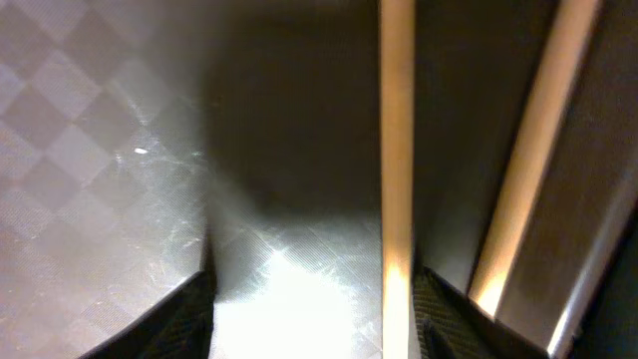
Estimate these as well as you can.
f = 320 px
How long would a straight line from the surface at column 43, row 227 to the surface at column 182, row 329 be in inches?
Roughly 2 inches
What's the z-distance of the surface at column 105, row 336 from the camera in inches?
Roughly 4 inches
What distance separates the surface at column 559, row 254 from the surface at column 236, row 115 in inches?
Roughly 4 inches
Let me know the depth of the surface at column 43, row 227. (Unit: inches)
Roughly 4 inches
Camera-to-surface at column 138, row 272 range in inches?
Roughly 4 inches
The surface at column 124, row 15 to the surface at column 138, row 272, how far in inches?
Roughly 3 inches
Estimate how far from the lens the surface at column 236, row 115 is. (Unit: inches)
Roughly 3 inches
